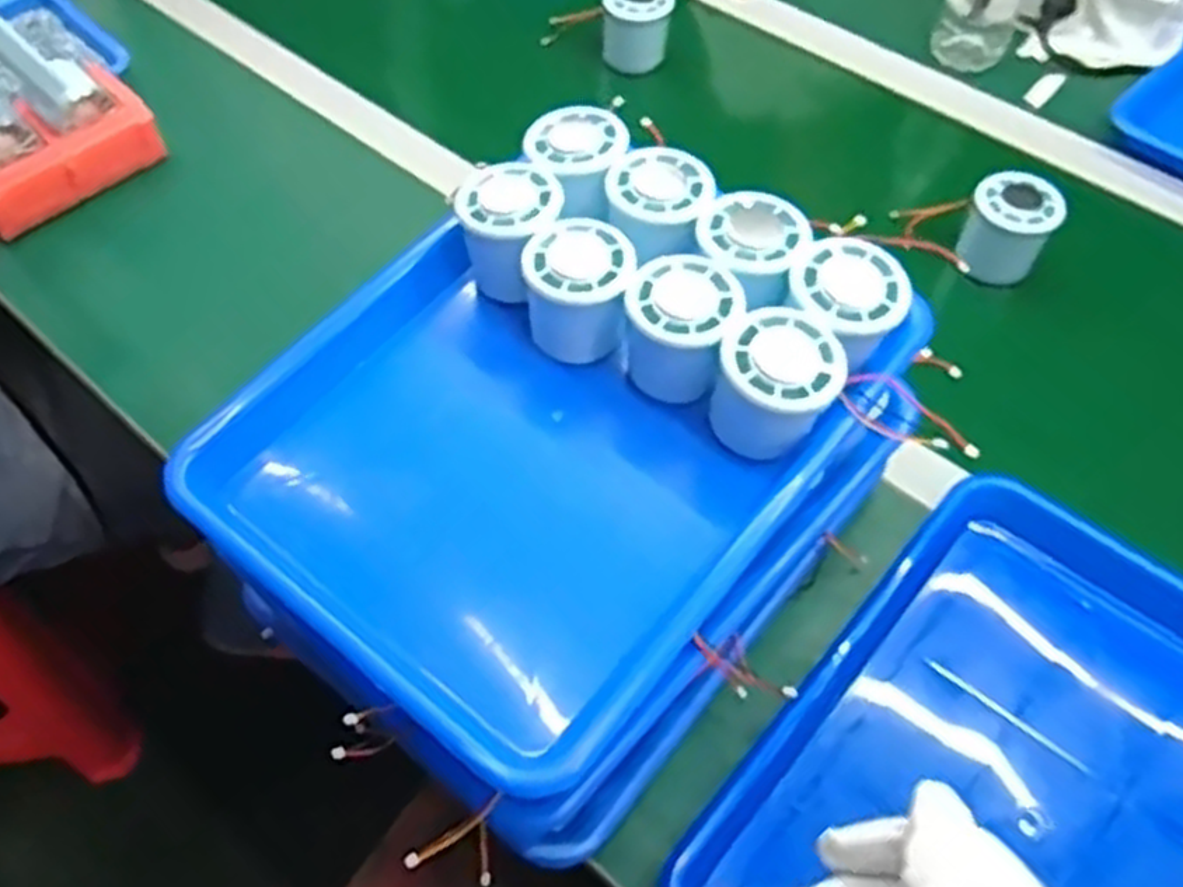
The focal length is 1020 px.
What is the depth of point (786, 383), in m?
0.479
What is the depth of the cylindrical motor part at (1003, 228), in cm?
73.5
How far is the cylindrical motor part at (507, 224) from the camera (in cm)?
57.5
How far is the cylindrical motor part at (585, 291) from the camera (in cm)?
55.1
